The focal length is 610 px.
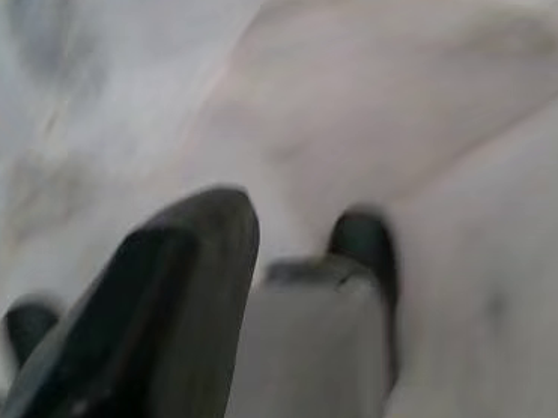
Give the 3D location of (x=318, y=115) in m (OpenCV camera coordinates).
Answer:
(0.041, -0.099, 0.631)

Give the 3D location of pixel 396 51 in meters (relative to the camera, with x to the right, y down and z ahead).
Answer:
(0.122, -0.164, 0.612)

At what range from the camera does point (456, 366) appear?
62.2 centimetres

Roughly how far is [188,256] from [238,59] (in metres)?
0.596

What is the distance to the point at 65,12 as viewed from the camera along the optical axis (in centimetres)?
68.0

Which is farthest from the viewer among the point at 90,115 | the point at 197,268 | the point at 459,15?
the point at 90,115

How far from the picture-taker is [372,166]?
0.624 meters

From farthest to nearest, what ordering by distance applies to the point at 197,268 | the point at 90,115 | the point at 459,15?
the point at 90,115, the point at 459,15, the point at 197,268

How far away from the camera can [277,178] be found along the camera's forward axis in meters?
0.643

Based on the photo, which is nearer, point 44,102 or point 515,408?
point 515,408

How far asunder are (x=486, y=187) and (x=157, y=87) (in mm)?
366

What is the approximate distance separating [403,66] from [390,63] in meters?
0.015

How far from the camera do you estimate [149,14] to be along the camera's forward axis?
0.660 metres

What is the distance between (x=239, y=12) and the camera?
0.640 meters

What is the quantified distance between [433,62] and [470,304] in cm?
25.5

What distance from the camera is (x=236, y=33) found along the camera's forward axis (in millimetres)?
642

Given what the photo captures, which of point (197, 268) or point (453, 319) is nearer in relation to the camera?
point (197, 268)

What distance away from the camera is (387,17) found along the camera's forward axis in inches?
24.08

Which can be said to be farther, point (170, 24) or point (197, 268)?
point (170, 24)

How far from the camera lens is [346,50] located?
2.038 ft

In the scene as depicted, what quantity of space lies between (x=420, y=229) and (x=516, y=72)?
0.627ft

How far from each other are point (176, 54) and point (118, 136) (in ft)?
0.357

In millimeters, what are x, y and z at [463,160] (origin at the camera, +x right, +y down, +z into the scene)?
(191, -50, 606)
